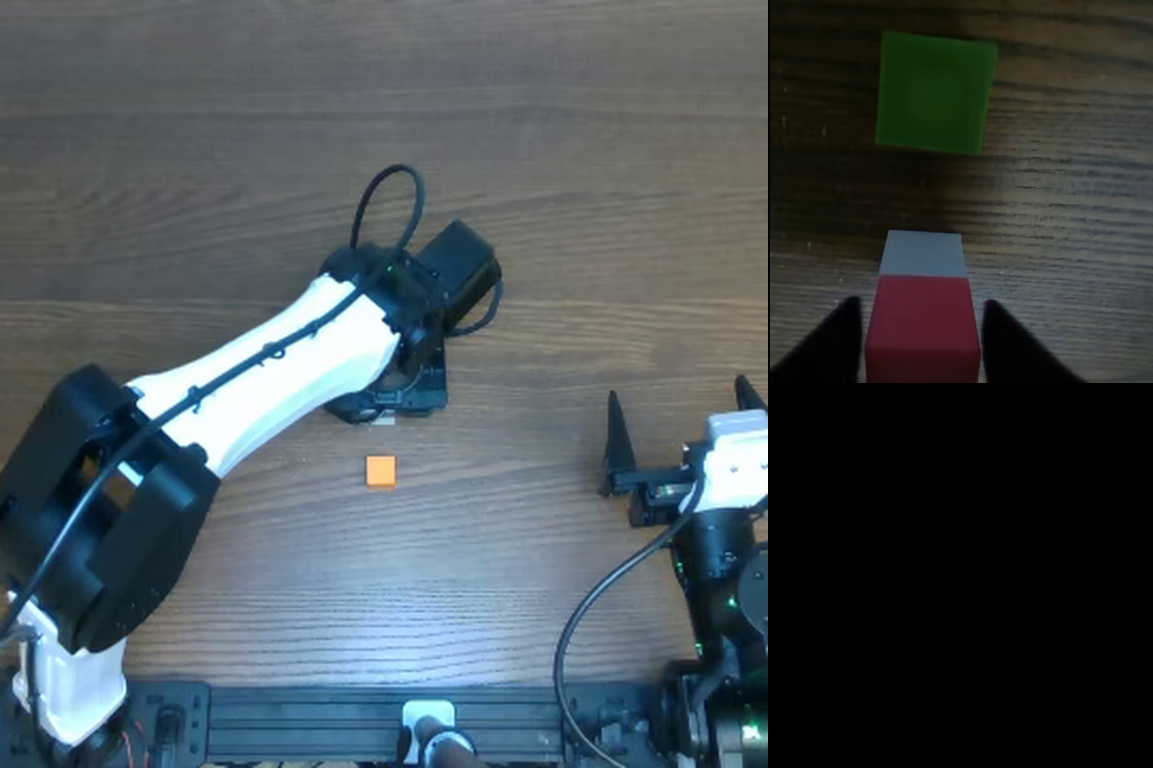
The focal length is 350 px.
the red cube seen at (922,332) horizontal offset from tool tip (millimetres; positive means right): +2
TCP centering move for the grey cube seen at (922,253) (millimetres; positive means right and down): [+0, -9]
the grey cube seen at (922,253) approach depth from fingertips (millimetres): 18
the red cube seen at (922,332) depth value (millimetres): 79
